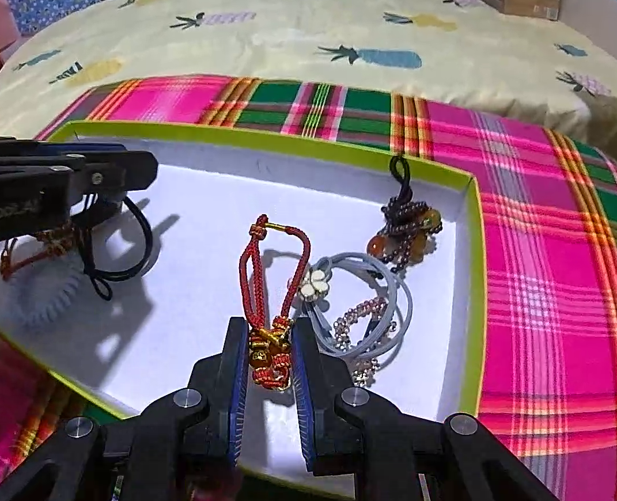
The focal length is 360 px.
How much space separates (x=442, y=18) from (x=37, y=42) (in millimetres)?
1219

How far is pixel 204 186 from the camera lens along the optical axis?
20.3cm

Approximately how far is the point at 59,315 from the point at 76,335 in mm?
17

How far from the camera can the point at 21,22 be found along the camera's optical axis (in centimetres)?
80.2

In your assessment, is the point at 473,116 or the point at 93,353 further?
the point at 473,116

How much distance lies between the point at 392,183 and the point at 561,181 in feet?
0.481

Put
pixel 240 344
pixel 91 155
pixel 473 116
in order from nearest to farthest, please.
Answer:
pixel 240 344 < pixel 91 155 < pixel 473 116

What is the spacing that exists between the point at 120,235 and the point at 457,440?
18.7cm

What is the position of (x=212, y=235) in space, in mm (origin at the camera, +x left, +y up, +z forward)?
(50, 8, 181)

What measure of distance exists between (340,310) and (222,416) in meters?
0.092

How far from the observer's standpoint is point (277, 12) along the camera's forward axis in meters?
0.678

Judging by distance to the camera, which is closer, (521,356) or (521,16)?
(521,356)

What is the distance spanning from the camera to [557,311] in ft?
0.497

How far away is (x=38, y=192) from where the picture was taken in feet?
0.239

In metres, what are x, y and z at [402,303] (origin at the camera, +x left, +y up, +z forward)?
(-0.043, -0.024, 0.157)

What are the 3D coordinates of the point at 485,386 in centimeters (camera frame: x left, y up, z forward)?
(-7.8, -5.8, 13.2)

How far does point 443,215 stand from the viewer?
183mm

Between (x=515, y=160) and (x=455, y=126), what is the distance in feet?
0.175

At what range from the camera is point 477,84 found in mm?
450

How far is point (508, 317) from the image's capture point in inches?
5.96

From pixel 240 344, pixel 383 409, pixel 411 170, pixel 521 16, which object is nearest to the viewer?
pixel 383 409

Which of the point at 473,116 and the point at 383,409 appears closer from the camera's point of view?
the point at 383,409

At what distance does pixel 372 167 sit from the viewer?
179mm
